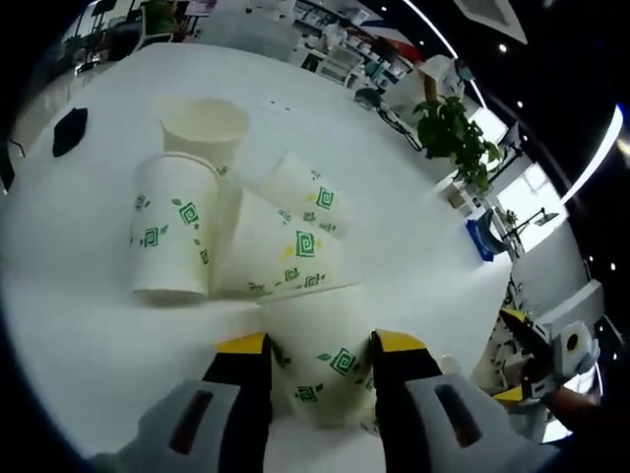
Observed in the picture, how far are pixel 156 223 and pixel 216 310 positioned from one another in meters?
0.081

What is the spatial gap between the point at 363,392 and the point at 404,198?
1.291ft

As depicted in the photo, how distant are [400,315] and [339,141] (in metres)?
0.347

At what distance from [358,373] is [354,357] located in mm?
11

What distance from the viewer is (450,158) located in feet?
1.917

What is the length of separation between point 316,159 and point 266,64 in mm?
590

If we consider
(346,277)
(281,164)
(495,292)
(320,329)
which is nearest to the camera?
(320,329)

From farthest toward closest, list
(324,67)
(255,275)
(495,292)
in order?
1. (324,67)
2. (495,292)
3. (255,275)

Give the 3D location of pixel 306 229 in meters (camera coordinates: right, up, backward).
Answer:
(-0.009, 0.005, -0.142)

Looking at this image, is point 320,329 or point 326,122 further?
point 326,122

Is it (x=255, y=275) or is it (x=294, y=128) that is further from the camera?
(x=294, y=128)

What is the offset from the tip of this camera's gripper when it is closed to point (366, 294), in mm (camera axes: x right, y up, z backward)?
(55, -14, -99)

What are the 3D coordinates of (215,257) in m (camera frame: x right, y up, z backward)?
(-0.062, -0.013, -0.112)

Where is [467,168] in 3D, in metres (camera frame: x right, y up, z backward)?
(0.516, 0.239, -0.570)

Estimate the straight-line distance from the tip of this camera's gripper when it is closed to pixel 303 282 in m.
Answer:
0.024

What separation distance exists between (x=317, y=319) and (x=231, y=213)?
0.248ft

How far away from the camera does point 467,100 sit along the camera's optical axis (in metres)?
3.811

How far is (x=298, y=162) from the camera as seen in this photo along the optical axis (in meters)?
0.168

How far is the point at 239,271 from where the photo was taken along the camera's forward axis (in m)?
0.111

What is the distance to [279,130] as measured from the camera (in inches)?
12.32

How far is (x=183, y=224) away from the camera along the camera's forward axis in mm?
98

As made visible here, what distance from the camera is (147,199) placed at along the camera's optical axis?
0.090 meters

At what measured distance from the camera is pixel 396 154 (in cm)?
57.0

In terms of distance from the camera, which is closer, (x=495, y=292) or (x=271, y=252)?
(x=271, y=252)

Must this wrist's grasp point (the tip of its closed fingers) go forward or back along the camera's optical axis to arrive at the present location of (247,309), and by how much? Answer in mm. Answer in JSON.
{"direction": "forward", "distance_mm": 27}

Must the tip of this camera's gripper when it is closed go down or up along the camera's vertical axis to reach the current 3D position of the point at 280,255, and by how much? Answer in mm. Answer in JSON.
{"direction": "up", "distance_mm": 39}

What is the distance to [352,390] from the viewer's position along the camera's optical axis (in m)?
0.086
